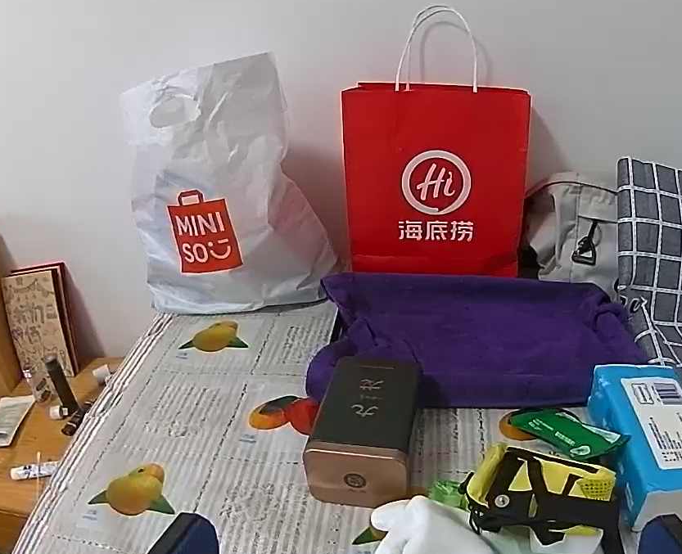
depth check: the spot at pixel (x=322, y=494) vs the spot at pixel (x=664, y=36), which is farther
The spot at pixel (x=664, y=36), I'd say.

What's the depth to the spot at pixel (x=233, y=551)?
34 centimetres or so.

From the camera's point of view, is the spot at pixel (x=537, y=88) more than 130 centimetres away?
No

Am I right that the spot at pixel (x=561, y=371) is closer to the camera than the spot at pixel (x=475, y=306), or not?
Yes

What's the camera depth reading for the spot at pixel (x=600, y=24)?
Depth: 60 centimetres.

